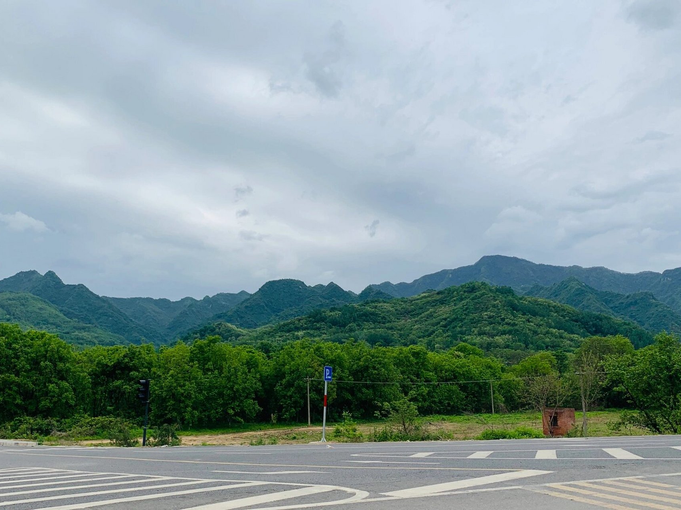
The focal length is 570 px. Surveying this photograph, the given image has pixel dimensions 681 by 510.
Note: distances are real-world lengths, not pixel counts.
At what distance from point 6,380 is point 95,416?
42.3 ft

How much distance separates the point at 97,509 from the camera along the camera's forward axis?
305 inches

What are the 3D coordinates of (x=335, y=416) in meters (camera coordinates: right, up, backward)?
(-0.73, -21.97, -76.79)

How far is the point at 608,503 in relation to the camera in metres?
7.90

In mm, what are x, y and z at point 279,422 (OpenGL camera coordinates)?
(-7904, -21648, -72507)

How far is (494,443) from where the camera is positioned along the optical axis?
2134 centimetres

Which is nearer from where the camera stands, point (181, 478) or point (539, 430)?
point (181, 478)

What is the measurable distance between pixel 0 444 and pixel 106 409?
30.3 m

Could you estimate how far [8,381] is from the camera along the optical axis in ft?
165

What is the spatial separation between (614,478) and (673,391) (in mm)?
26258

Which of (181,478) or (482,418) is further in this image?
(482,418)

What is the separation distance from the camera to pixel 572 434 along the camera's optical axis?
111 feet

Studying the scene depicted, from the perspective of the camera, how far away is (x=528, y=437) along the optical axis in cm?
2940

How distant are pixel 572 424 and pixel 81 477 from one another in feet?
101

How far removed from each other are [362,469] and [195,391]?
54789 mm

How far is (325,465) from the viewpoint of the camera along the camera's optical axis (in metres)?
13.4

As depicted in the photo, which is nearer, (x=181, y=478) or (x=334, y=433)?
(x=181, y=478)

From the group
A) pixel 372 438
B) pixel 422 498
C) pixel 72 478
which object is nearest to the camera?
pixel 422 498

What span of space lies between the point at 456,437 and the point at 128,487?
2727cm

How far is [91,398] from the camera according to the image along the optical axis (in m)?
63.7

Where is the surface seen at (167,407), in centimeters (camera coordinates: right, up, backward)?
(-1958, -1731, -6306)

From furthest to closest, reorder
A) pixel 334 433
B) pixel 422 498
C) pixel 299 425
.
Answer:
pixel 299 425 → pixel 334 433 → pixel 422 498

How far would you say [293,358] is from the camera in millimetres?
76491
